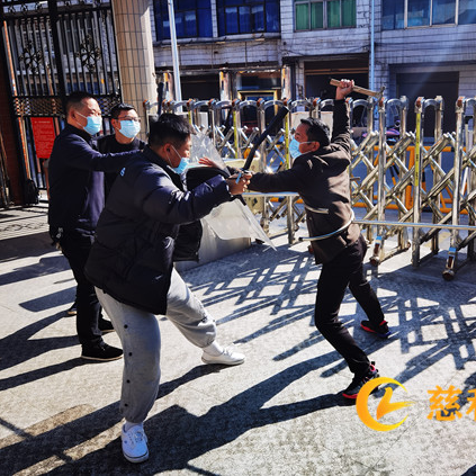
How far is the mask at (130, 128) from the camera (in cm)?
366.3
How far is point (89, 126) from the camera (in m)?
3.240
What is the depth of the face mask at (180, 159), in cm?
248.7
